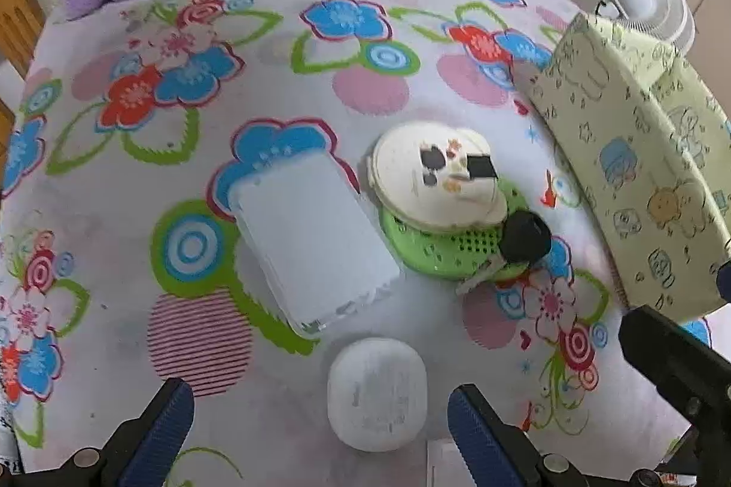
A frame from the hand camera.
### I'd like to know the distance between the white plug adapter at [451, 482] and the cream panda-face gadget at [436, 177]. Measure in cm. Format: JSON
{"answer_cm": 15.9}

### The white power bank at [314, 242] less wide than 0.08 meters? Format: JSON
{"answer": true}

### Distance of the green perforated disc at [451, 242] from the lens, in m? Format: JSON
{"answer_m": 0.192}

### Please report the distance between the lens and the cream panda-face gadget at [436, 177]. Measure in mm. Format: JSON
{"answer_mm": 192}

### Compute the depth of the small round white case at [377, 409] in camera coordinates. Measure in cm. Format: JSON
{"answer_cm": 15.8}

